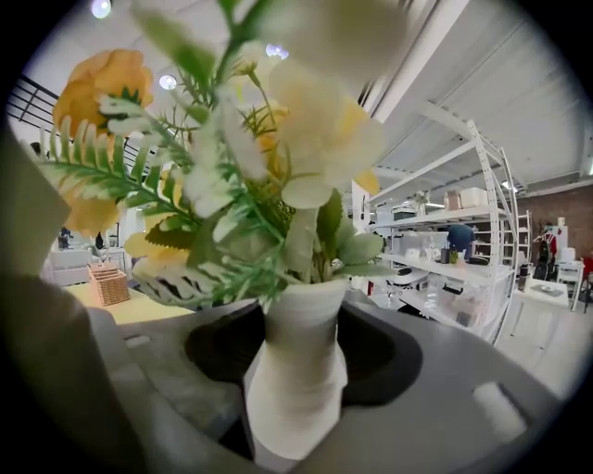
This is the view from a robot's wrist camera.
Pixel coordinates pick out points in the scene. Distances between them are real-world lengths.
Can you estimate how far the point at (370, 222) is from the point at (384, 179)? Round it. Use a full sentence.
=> Measured in 3D, the distance from the point at (384, 179) to the point at (370, 222) is 72 in.
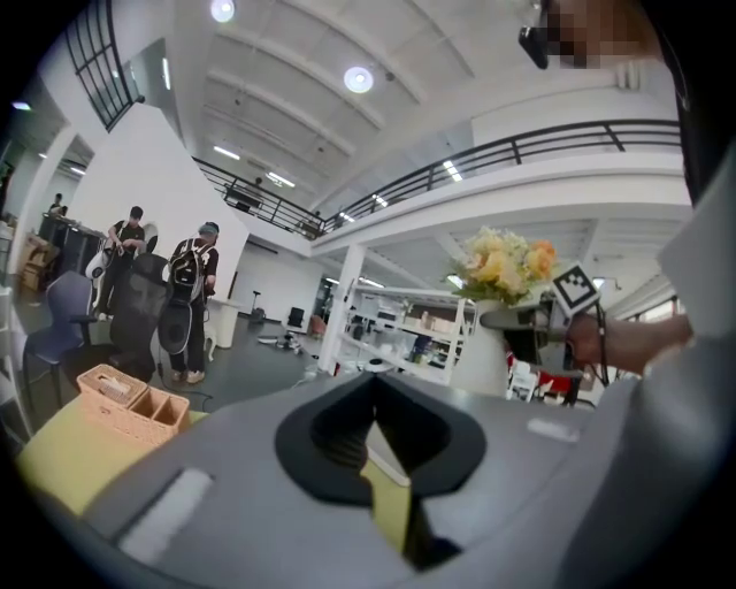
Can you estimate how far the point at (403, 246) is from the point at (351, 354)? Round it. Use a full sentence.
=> Measured in 3D, the distance from the point at (351, 354) to the point at (403, 246) is 93 in.
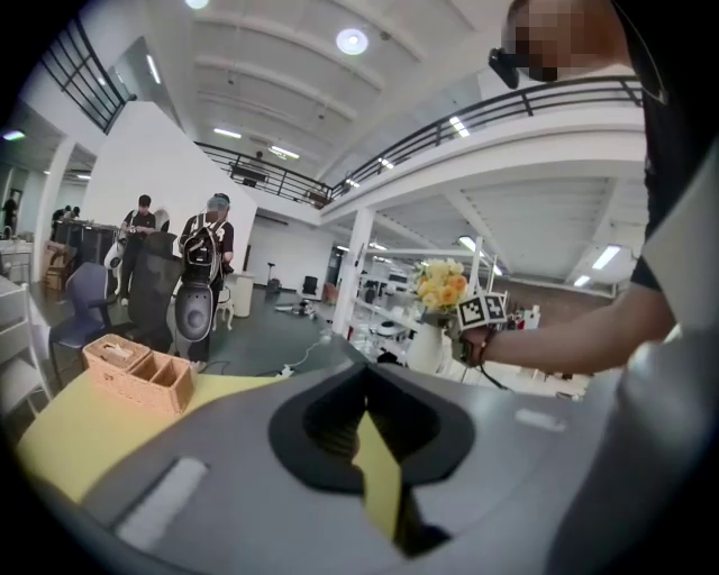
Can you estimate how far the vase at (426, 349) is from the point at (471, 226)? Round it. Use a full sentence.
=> Measured in 3D, the distance from the point at (471, 226) to the vase at (426, 349) is 141 in.
